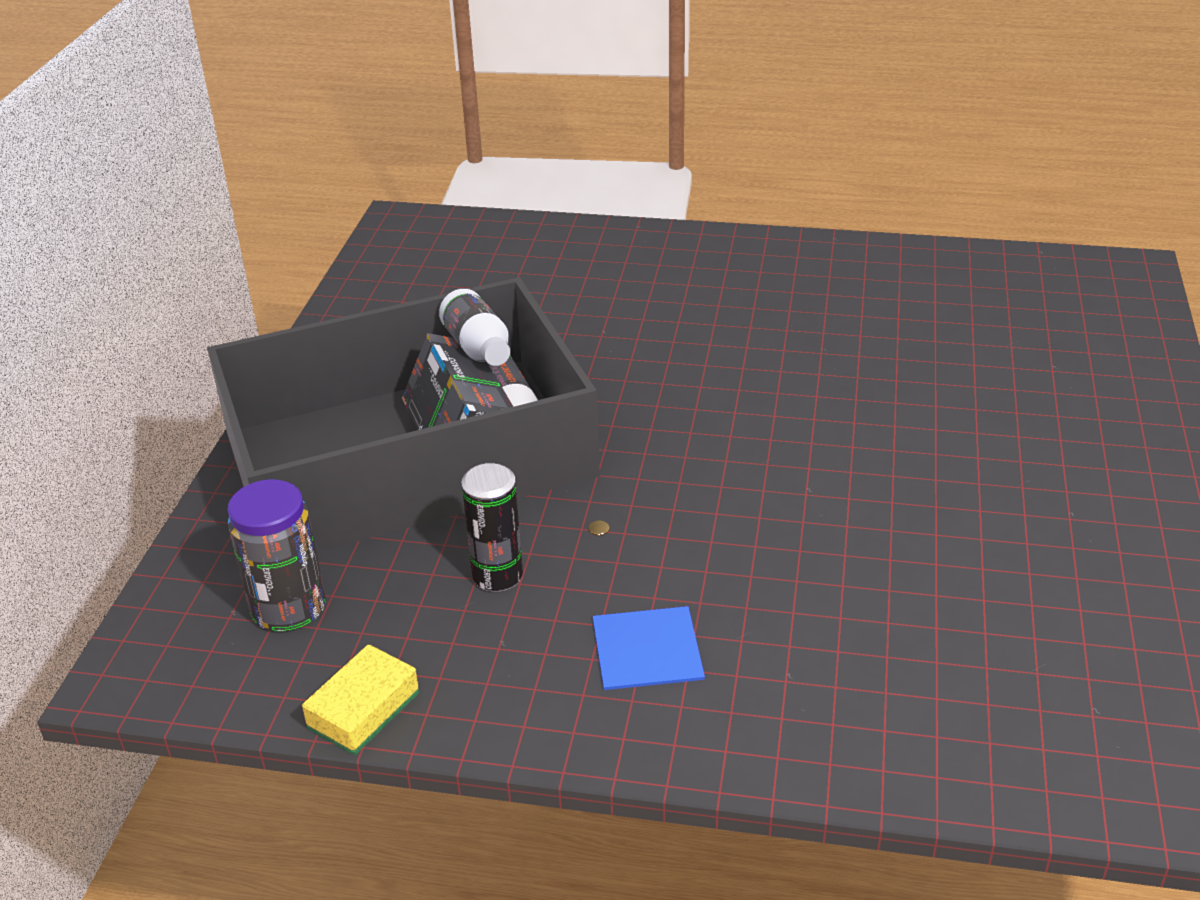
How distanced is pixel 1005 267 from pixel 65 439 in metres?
1.267

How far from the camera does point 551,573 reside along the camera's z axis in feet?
4.893

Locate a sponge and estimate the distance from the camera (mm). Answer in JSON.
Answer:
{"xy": [361, 699], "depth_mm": 1313}

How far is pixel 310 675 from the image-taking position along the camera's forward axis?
4.547 ft

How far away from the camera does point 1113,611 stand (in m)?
1.423

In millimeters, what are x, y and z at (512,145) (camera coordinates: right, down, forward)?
(-232, -806, 3763)

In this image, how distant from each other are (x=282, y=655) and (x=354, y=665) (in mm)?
102

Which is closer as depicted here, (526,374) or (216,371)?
(216,371)

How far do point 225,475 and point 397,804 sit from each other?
662 millimetres

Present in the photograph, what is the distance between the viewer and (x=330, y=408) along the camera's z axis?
173.1cm

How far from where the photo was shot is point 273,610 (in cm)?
141.0

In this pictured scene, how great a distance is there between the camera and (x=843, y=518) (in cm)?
154.7

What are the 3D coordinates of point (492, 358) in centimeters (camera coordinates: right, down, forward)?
(-12.1, -10.3, 159.9)

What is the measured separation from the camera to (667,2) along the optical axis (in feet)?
8.025

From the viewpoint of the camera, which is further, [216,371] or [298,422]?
[298,422]

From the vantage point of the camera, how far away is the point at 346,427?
5.576ft

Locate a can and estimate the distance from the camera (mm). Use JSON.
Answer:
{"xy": [492, 527], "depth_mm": 1413}

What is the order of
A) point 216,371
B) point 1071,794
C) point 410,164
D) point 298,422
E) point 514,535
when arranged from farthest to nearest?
point 410,164 → point 298,422 → point 216,371 → point 514,535 → point 1071,794

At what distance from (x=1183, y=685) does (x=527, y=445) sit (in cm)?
70.2
